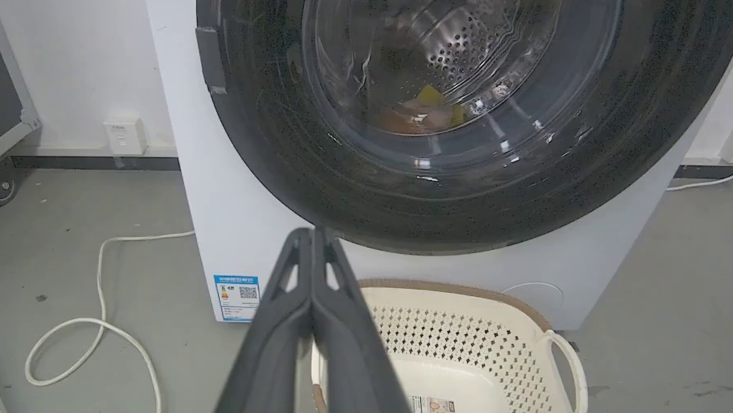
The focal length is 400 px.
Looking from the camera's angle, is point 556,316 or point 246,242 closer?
point 246,242

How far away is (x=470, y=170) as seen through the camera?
0.487 m

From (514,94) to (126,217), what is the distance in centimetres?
88.1

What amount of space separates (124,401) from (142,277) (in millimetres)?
266

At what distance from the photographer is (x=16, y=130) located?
2.957 ft

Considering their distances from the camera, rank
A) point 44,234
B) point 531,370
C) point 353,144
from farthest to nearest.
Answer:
point 44,234 > point 531,370 > point 353,144

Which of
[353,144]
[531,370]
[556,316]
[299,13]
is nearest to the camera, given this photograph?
[299,13]

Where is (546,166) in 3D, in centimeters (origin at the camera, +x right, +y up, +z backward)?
(19.7, 4.4, -46.5)

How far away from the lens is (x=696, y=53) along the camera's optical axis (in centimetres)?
38.7

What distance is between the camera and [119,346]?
0.619 meters

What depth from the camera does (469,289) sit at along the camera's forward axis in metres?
0.582

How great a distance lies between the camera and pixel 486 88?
472mm

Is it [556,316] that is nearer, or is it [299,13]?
[299,13]

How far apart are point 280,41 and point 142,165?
0.888 meters

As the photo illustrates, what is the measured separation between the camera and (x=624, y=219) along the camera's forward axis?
1.809 ft

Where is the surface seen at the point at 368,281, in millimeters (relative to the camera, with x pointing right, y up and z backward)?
(2, -110, -578)

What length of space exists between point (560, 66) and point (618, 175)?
0.437ft

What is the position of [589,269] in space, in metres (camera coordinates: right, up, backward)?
(0.318, -0.092, -0.605)

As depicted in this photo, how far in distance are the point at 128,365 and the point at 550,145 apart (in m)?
0.684

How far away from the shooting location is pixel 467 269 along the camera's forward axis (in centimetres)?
59.1

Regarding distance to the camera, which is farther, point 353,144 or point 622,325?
point 622,325

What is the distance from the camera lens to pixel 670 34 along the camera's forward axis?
15.22 inches

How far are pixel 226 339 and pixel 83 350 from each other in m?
0.244
